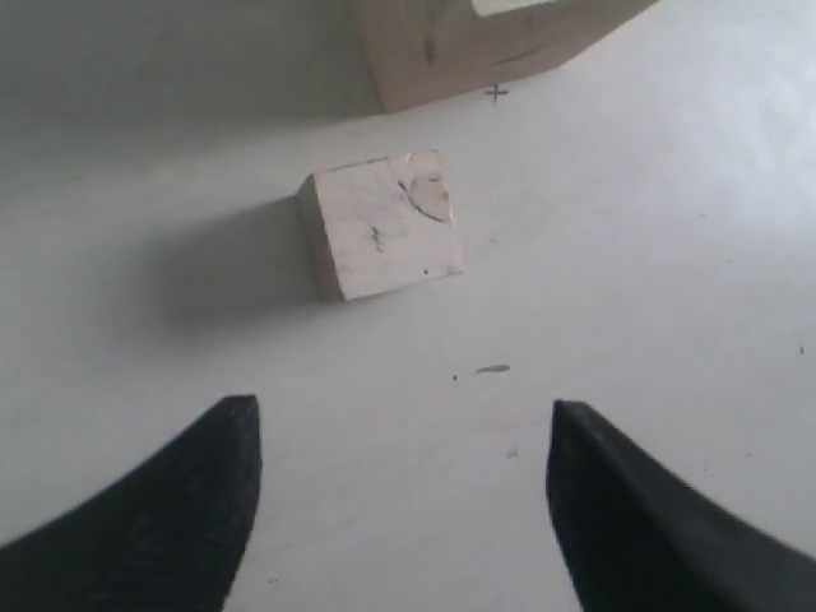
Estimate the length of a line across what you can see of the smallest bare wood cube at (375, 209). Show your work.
Physical size ≈ 3.8 cm
Opposite edges: (365, 164), (394, 288)
Size in the image = √((394 - 365)² + (288 - 164)²) = 127 px
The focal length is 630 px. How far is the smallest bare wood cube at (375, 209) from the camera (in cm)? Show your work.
Distance = focal length · physical size / size in the image = 630 · 3.8 / 127 = 18.9 cm
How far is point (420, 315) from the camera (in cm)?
22.7
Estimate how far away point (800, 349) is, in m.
0.28
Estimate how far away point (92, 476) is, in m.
0.19
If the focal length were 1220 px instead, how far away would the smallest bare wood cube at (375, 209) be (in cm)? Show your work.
Distance = focal length · physical size / size in the image = 1220 · 3.8 / 127 = 36.5 cm
